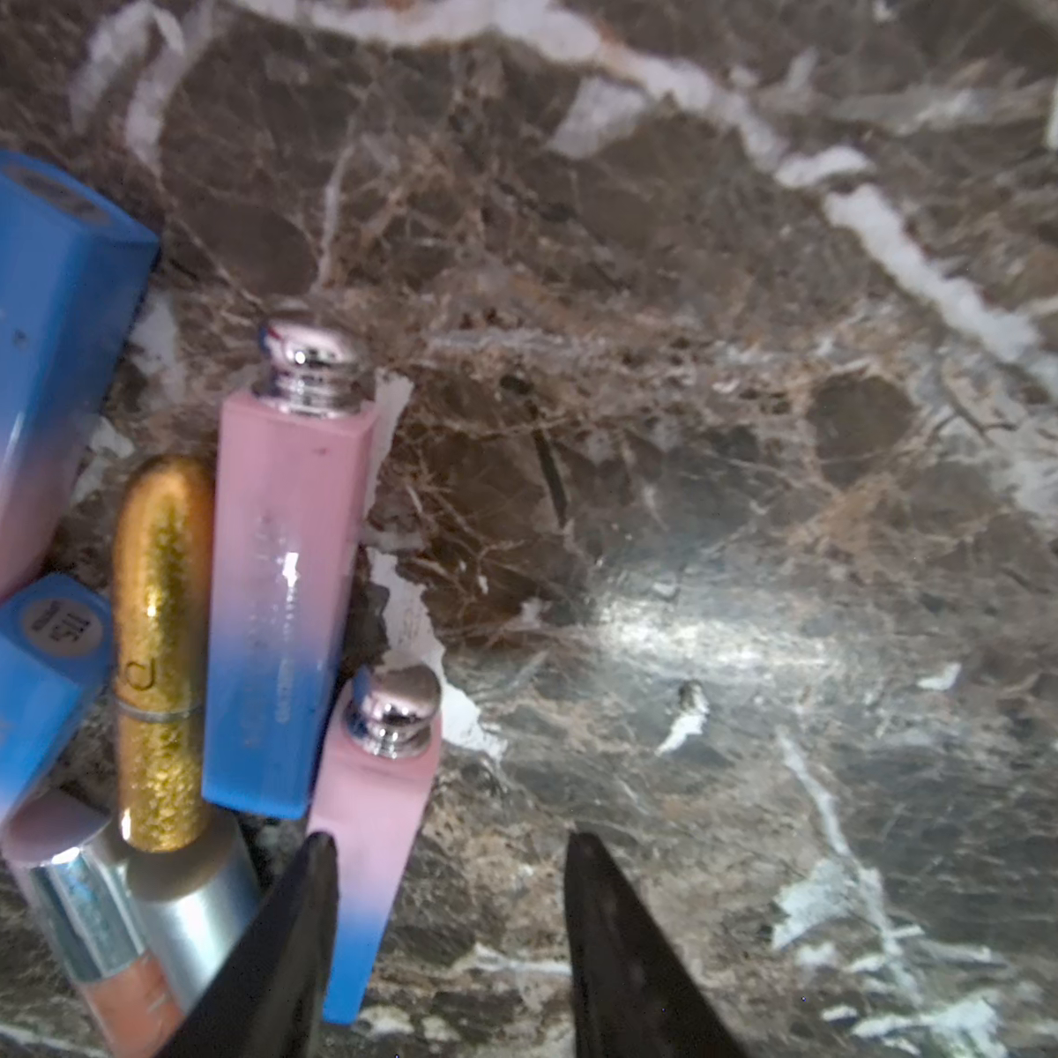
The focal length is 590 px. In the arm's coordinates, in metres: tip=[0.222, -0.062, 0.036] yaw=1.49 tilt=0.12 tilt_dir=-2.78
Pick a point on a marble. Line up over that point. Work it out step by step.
Marble: at (820, 538)
Where the gripper would land: (460, 736)
Gap right in the image ≈ 0.062 m
Gap up in the image ≈ 0.043 m
Image right, in the arm's axes = (cos(yaw), sin(yaw)) = (cos(1.49), sin(1.49)) = (0.081, 0.997)
Image up, in the arm's axes = (-sin(yaw), cos(yaw)) = (-0.997, 0.081)
Move = gap right * image right + gap up * image up = 0.062 * (0.081, 0.997) + 0.043 * (-0.997, 0.081) = (-0.038, 0.065) m
Goal = tip + move = (0.222, -0.062) + (-0.038, 0.065) = (0.184, 0.003) m
Length of the move = sqrt((-0.038)^2 + 0.065^2) = 0.075 m
Lined up already (within 0.02 m)? 0.075 >= 0.02, so no
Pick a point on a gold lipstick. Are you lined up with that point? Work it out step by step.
Gold lipstick: at (162, 545)
Where the gripper would land: (460, 736)
Gap right in the image ≈ -0.046 m
Gap up in the image ≈ 0.046 m
Image right, in the arm's axes = (cos(yaw), sin(yaw)) = (cos(1.49), sin(1.49)) = (0.081, 0.997)
Image up, in the arm's axes = (-sin(yaw), cos(yaw)) = (-0.997, 0.081)
Move = gap right * image right + gap up * image up = -0.046 * (0.081, 0.997) + 0.046 * (-0.997, 0.081) = (-0.050, -0.042) m
Goal = tip + move = (0.222, -0.062) + (-0.050, -0.042) = (0.172, -0.104) m
Length of the move = sqrt((-0.050)^2 + (-0.042)^2) = 0.065 m
Lined up (within 0.02 m)? 0.065 >= 0.02, so no
